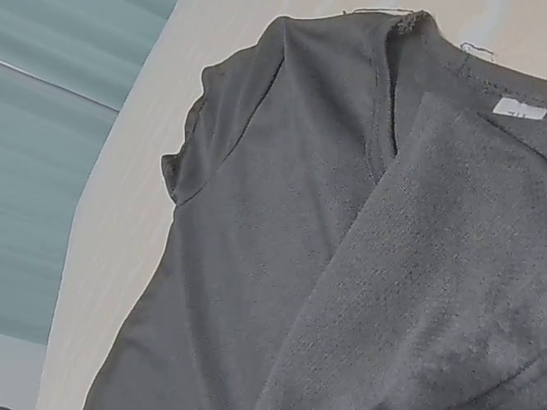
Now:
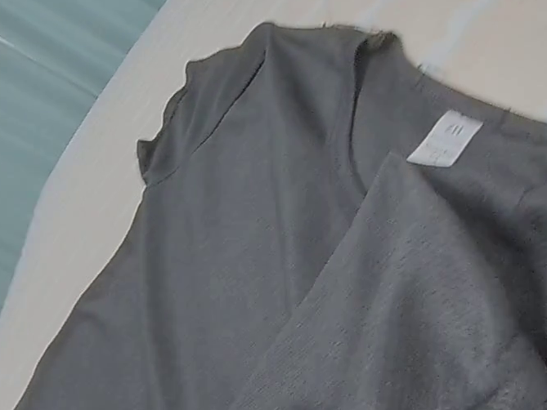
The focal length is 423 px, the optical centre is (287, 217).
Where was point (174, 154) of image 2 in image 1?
[201, 168]
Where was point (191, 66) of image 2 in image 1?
[207, 73]
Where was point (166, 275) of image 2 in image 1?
[208, 300]
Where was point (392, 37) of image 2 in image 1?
[425, 17]
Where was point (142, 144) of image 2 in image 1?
[167, 160]
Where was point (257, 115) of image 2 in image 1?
[284, 120]
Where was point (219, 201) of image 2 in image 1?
[255, 216]
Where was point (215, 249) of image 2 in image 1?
[257, 270]
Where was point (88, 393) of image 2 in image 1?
out of view
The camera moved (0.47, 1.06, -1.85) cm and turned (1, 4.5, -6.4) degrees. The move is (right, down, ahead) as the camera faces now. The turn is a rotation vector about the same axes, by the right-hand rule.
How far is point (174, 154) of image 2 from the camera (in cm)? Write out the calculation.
Same point in image 1: (201, 168)
Lens distortion: small
With the camera's turn undone = (201, 168) rotated by (-1, -4.5, 6.4) degrees = (172, 163)
Parallax in y = 163 - 154 = 9 px, too small to triangulate
Depth by eye ≈ 35.9 cm
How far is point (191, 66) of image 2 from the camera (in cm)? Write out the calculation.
Same point in image 1: (207, 73)
Lens distortion: too large to triangulate
Depth by eye ≈ 42.7 cm
